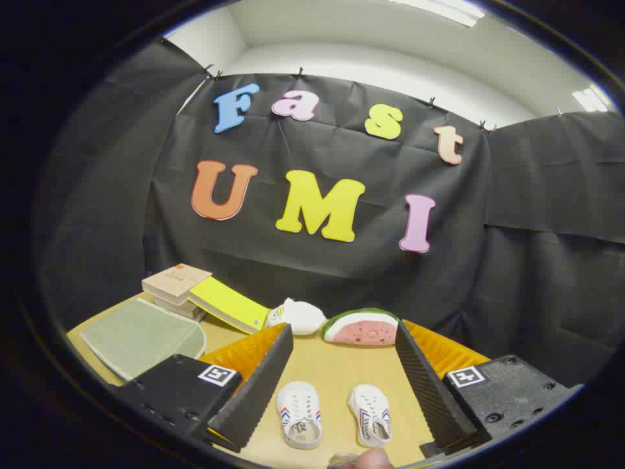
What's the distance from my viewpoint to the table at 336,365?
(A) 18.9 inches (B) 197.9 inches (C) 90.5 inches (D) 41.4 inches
A
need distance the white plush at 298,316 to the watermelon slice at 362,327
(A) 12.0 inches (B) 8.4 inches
B
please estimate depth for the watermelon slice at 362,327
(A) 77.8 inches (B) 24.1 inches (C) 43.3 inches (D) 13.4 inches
B
